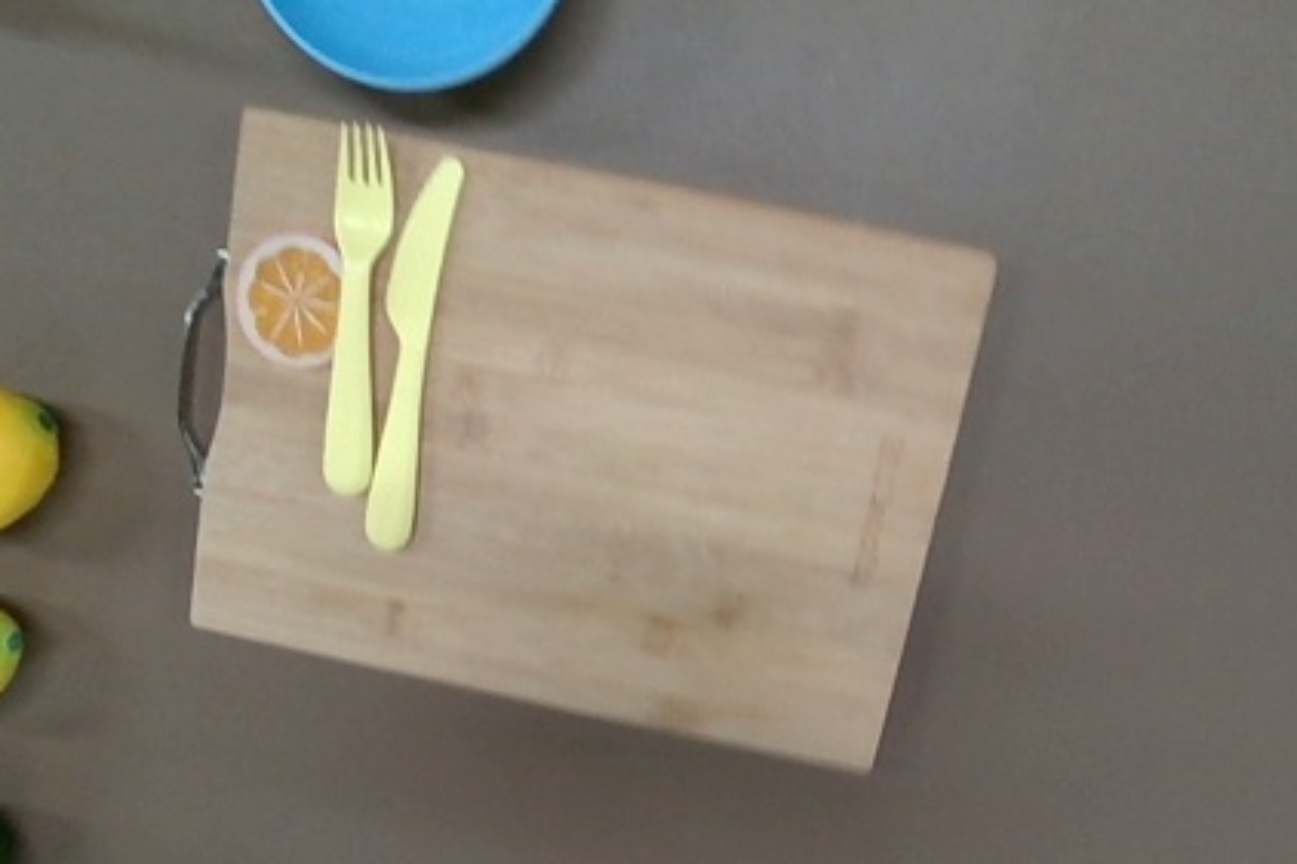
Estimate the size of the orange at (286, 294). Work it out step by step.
Physical span ≈ 5.5 cm
Edge pixels: (281, 364), (291, 235)
Apparent span = √((291 − 281)² + (364 − 235)²) = 129 px
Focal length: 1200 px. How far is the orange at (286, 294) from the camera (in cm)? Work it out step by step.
Distance = focal length × physical span ÷ apparent span = 1200 × 5.5 ÷ 129 = 51.2 cm
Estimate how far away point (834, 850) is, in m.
0.567
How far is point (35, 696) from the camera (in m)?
0.576
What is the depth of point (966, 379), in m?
0.505
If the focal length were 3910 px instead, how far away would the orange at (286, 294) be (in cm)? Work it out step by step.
Distance = focal length × physical span ÷ apparent span = 3910 × 5.5 ÷ 129 = 166.7 cm
